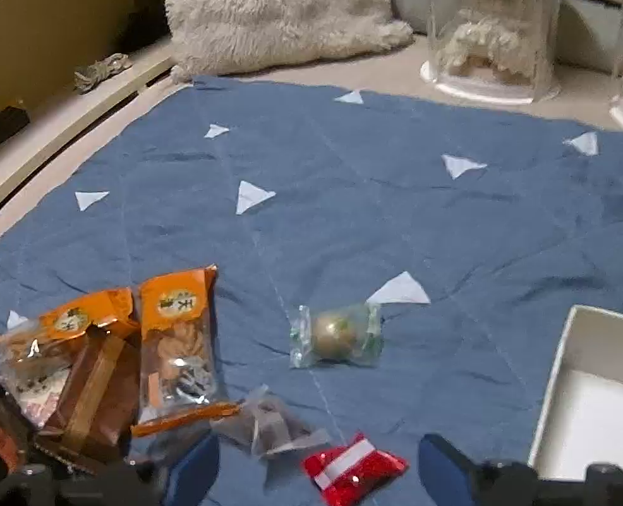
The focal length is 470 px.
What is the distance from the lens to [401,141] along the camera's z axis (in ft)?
1.473

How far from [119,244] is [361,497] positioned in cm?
29.1

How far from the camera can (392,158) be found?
1.405 ft

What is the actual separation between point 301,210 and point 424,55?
43.7cm

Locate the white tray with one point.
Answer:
(565, 365)

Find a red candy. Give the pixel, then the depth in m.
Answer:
[354, 472], 0.215 m

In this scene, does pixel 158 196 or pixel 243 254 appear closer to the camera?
pixel 243 254

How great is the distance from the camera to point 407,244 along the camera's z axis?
1.131ft

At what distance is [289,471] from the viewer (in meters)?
0.232

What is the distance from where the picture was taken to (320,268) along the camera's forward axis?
34.1 cm

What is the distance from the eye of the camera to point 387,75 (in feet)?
2.043

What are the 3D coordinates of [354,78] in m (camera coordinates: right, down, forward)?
(0.057, -0.245, 0.619)

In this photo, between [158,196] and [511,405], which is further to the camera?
[158,196]

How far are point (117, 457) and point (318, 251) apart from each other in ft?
0.669

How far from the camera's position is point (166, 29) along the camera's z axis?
2.835 feet

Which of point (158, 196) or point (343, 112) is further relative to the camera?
point (343, 112)

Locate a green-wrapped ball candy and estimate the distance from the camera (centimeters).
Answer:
(335, 335), 28.2 centimeters

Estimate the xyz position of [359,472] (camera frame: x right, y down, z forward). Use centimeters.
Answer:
(2.4, 10.9, 21.5)

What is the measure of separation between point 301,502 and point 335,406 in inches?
2.42

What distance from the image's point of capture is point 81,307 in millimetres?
299
